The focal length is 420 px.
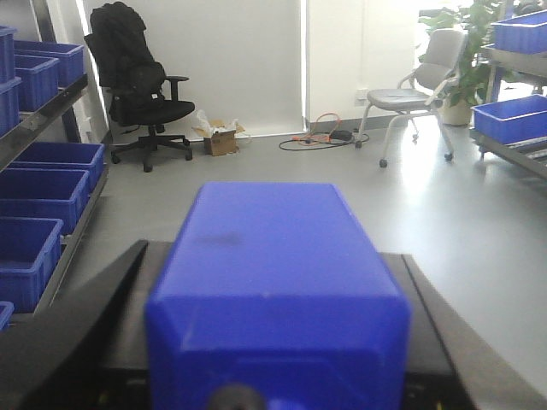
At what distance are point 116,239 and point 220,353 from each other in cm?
226.9

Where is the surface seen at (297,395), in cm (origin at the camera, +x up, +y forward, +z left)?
(-3.1, 6.4, -0.5)

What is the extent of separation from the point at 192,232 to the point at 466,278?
190.3cm

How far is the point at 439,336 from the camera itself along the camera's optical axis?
7.7 centimetres

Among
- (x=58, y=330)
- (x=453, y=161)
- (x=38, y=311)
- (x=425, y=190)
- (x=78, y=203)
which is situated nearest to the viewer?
(x=58, y=330)

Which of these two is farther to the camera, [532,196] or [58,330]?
[532,196]

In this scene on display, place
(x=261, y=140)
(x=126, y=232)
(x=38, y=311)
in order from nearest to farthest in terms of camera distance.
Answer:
(x=38, y=311) < (x=126, y=232) < (x=261, y=140)

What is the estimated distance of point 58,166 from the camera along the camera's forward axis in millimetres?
2074

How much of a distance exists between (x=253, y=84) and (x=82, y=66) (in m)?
1.492

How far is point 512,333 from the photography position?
4.819ft

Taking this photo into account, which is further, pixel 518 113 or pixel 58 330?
pixel 518 113

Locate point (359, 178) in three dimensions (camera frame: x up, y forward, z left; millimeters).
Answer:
(42, 2714, -614)

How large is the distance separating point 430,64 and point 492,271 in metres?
1.705

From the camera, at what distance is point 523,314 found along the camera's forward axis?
60.85 inches

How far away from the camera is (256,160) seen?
122.70 inches

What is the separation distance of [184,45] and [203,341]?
11.394 feet

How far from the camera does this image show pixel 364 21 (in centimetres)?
329.0

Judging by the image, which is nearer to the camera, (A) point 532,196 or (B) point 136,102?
(A) point 532,196

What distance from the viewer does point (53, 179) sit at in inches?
79.40

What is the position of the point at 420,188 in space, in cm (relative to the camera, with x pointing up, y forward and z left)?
(-1.7, 254.8, -93.9)

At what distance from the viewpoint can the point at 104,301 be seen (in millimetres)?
79

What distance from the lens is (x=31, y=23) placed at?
2254 mm

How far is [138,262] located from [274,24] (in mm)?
3462
